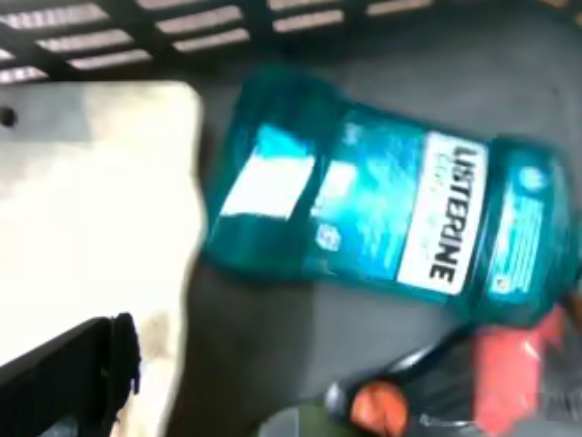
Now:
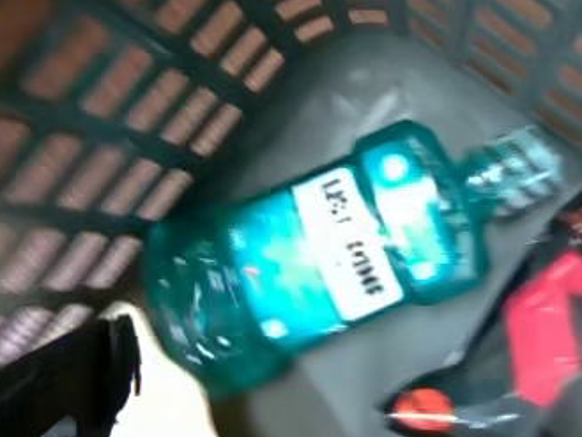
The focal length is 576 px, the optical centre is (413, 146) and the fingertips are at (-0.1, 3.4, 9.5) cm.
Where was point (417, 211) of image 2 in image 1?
[532, 229]
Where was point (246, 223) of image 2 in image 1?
[371, 129]
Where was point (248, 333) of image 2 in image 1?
[295, 222]
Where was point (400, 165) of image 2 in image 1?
[537, 181]
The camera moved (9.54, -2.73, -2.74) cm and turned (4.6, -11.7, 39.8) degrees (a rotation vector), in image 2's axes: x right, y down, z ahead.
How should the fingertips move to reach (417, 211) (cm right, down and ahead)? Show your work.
Same point in image 1: (532, 229)
Lens distortion: small
With the camera's turn undone = (532, 229) rotated by (-4.6, 11.7, -39.8) degrees = (699, 135)
Disparity in x = 699 - 417 = 282 px
Pixels from centre = 699 - 413 = 286 px
Depth = (focal length * move right - pixels from centre * move ahead) / disparity = (576 * 9.54 - 286 * (-2.74)) / 282 = (5495.04 - (-783.64)) / 282 = 6278.68 / 282 = 22.3 cm
Right of the camera = (x - centre x) * depth / focal length = (417 - 413) * 22.3 / 576 = 0.2 cm
Down from the camera = (y - centre y) * depth / focal length = (211 - 146) * 22.3 / 576 = 2.5 cm
From the fingertips = (right, down, depth) - fingertips = (0.2, 2.5, 22.3) - (-0.1, 3.4, 9.5) = (0.3, -0.9, 12.8) cm
Would closing now pinch that exact spot? no
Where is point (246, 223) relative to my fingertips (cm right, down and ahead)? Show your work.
Same point in image 1: (371, 129)
Lens distortion: small
With the camera's turn undone = (371, 129) rotated by (-4.6, 11.7, -39.8) degrees = (494, 163)
Disparity in x = 494 - 246 = 248 px
Pixels from centre = 494 - 413 = 81 px
Depth = (focal length * move right - pixels from centre * move ahead) / disparity = (576 * 9.54 - 81 * (-2.74)) / 248 = (5495.04 - (-221.94)) / 248 = 5716.98 / 248 = 23.1 cm
Right of the camera = (x - centre x) * depth / focal length = (246 - 413) * 23.1 / 576 = -6.7 cm
Down from the camera = (y - centre y) * depth / focal length = (223 - 146) * 23.1 / 576 = 3.1 cm
From the fingertips = (right, down, depth) - fingertips = (-6.7, 3.1, 23.1) - (-0.1, 3.4, 9.5) = (-6.6, -0.3, 13.6) cm
Would closing now pinch that exact spot? no
